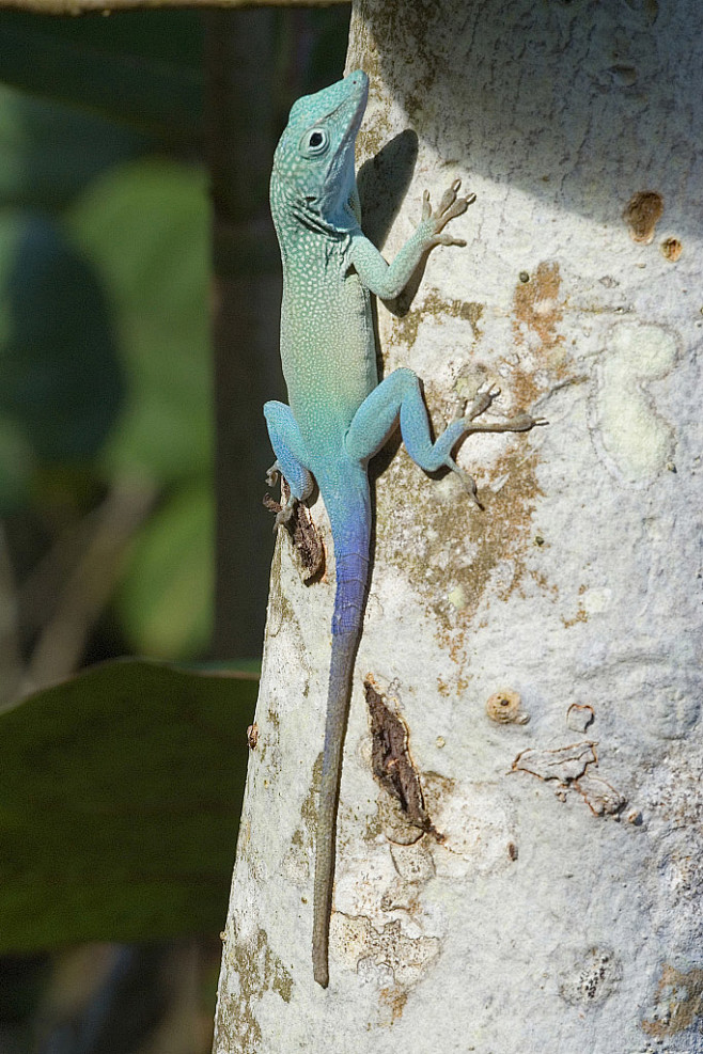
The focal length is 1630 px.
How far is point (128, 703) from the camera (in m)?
0.35
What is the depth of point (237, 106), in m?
0.44
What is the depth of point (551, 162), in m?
0.28
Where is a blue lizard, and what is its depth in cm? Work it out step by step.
Position in the image: (347, 391)
Opposite edges: (328, 980), (347, 77)
Apparent size = √((347 − 328)² + (980 − 77)²) = 903 px
Physical size ≈ 18.5 cm
Depth = focal length × physical size ÷ apparent size = 1630 × 18.5 ÷ 903 = 33.4 cm
